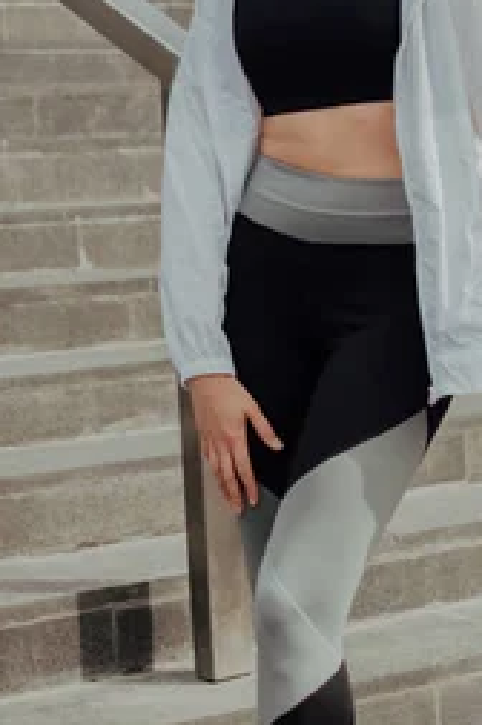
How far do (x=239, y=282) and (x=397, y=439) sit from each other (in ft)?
1.03

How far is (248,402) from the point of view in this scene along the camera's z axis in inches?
108

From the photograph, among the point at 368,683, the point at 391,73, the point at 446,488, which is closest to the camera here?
the point at 391,73

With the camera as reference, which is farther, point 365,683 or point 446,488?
point 446,488

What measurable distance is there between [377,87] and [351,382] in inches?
15.3

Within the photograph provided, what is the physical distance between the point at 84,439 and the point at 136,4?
1185 millimetres

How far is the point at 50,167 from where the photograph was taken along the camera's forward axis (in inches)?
224

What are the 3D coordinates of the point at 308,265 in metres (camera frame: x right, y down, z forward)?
(0.09, -0.13, 2.75)

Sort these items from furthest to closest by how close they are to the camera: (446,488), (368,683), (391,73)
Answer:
1. (446,488)
2. (368,683)
3. (391,73)

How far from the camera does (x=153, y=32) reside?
11.5 feet

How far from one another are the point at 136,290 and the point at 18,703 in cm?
161

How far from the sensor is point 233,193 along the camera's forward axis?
281 centimetres

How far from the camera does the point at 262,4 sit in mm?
2742

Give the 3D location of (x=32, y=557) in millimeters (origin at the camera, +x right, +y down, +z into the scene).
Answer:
(-397, 373, 3987)

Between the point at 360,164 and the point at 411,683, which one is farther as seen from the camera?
the point at 411,683

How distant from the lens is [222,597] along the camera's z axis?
142 inches

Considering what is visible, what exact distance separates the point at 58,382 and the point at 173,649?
873 mm

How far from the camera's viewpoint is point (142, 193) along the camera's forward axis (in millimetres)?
5813

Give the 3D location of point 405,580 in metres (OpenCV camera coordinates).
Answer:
(0.32, 0.43, 4.05)

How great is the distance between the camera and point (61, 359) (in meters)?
4.73

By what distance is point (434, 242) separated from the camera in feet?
8.71

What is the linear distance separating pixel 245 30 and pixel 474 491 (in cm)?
201
